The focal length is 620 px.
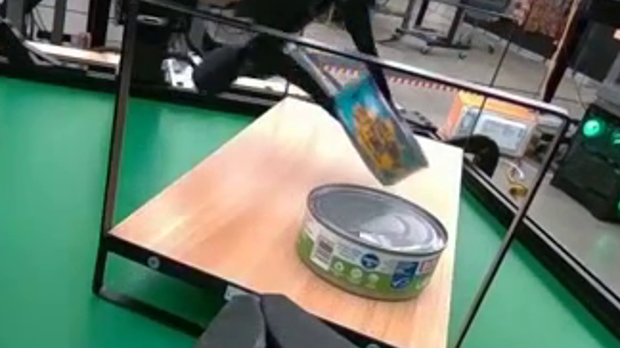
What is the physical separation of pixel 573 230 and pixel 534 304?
3.100 m

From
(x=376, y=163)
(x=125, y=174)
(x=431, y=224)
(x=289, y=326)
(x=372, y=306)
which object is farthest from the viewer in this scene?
(x=125, y=174)

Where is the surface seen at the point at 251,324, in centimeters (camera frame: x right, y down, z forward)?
(-0.9, 2.2, 9.0)

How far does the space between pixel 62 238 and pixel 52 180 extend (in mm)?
94

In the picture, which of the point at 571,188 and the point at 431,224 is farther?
the point at 571,188

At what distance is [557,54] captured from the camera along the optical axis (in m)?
3.993

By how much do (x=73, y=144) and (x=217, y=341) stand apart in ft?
1.739

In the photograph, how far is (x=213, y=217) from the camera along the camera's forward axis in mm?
399

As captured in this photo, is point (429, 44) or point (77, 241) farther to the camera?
point (429, 44)

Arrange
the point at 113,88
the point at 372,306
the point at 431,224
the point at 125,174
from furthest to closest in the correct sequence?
1. the point at 113,88
2. the point at 125,174
3. the point at 431,224
4. the point at 372,306

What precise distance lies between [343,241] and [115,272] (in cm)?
15.1

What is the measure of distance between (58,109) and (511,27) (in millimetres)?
3892

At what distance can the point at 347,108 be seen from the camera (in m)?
0.455

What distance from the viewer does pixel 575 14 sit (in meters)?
3.921

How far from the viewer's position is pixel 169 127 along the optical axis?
667 millimetres

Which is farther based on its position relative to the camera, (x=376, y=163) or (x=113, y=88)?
(x=113, y=88)

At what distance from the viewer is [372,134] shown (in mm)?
453

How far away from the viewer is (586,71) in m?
4.160

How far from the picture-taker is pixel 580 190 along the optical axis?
12.714 feet

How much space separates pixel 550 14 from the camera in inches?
161.28

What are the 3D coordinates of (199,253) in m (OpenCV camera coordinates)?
(-0.064, 0.046, 0.352)

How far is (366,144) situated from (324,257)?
12.1cm

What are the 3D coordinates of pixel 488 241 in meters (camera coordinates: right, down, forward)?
(0.158, 0.063, 0.599)
